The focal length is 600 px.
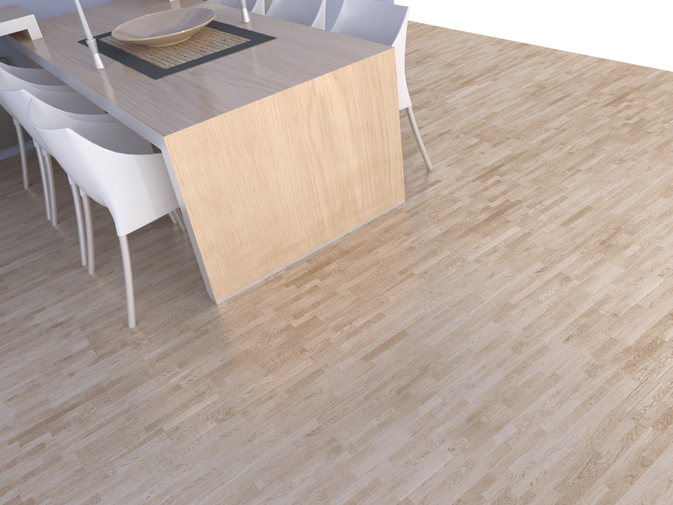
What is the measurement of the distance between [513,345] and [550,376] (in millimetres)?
165

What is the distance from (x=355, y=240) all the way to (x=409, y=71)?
6.64ft

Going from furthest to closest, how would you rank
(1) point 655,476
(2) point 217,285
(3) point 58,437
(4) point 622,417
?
(2) point 217,285 > (3) point 58,437 > (4) point 622,417 > (1) point 655,476

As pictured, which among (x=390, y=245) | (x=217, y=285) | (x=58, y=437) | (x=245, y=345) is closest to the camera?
(x=58, y=437)

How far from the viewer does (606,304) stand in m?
2.08

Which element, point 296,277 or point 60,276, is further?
point 60,276

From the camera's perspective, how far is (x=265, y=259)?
2399mm

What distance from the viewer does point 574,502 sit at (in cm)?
152

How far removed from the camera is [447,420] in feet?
5.80

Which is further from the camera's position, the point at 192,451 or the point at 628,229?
the point at 628,229

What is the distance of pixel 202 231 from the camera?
2162 mm

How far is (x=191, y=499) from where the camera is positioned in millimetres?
1665

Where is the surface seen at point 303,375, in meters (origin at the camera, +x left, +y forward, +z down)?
(0.11, 1.98, 0.41)

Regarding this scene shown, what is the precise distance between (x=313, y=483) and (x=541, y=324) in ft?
3.07

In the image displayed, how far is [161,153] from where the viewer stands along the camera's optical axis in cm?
212

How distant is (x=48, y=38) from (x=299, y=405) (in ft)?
8.42

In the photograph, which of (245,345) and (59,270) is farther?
(59,270)

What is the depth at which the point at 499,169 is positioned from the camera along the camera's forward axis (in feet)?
9.57

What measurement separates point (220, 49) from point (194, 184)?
88cm

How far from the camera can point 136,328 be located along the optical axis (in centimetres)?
229

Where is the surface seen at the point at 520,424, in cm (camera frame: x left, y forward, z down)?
(-53, 172, 50)

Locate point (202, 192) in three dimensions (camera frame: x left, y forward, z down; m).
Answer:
(0.47, 2.10, -0.21)

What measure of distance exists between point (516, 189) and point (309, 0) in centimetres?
148
